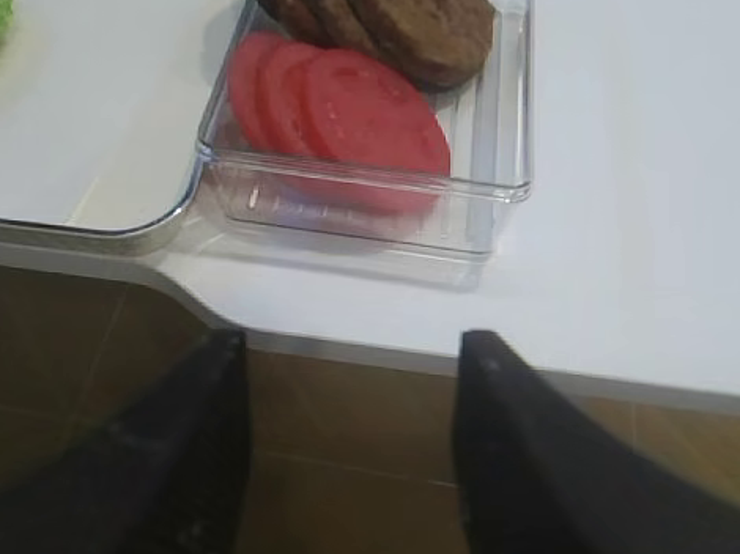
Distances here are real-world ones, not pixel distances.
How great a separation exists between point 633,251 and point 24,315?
3.888 feet

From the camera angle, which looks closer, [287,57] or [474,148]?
[287,57]

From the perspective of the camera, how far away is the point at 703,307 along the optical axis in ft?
1.074

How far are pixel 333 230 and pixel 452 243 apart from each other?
0.053 m

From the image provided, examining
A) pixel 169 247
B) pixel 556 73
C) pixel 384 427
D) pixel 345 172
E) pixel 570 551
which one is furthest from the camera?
pixel 384 427

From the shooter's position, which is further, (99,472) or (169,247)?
(169,247)

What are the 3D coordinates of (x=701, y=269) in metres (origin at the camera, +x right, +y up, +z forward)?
(0.144, 0.003, 0.338)

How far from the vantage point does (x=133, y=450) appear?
0.081 m

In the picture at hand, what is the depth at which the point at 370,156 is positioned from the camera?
1.053 ft

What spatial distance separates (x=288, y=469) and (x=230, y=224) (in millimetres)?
922

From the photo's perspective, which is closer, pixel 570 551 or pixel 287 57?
pixel 570 551

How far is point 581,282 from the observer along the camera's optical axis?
13.02 inches

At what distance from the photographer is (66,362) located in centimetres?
125.4

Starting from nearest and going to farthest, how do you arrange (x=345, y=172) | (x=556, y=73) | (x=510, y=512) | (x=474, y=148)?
(x=510, y=512), (x=345, y=172), (x=474, y=148), (x=556, y=73)

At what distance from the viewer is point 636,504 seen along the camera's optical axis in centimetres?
7.1

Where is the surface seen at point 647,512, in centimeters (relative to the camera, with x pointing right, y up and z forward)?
(2.4, -2.0, 6.9)

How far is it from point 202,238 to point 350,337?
8.0 cm

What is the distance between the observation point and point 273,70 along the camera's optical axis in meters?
0.318

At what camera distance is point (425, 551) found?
1141mm

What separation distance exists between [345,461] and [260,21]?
94.4 cm

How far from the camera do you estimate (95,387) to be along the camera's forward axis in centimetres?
123.3

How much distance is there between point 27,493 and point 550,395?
0.060 metres

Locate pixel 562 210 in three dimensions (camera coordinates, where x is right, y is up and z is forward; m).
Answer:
(0.088, 0.031, 0.352)
